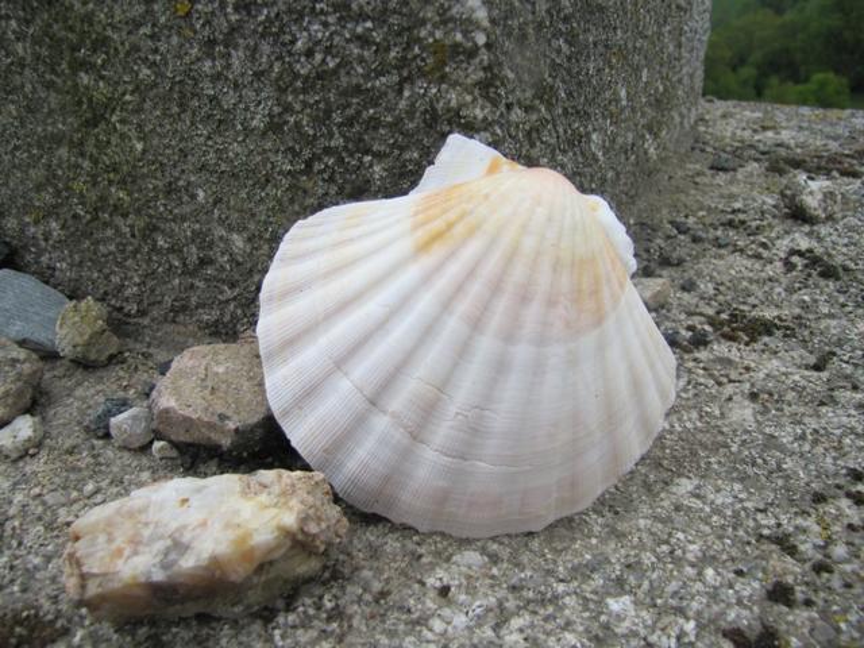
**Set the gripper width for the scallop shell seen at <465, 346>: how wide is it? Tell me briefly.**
The width of the scallop shell seen at <465, 346> is 112 mm.

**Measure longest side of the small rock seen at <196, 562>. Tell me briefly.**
At its longest, the small rock seen at <196, 562> measures roughly 67 mm.

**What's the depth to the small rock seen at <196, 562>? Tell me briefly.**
From the viewpoint of this photo, the small rock seen at <196, 562> is 278 mm away.

